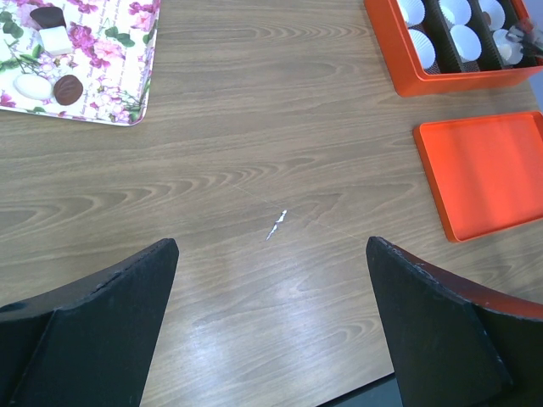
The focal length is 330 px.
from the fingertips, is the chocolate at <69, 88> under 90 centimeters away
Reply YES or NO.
YES

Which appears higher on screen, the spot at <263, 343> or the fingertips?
the fingertips

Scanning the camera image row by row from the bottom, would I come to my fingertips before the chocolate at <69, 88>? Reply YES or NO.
YES

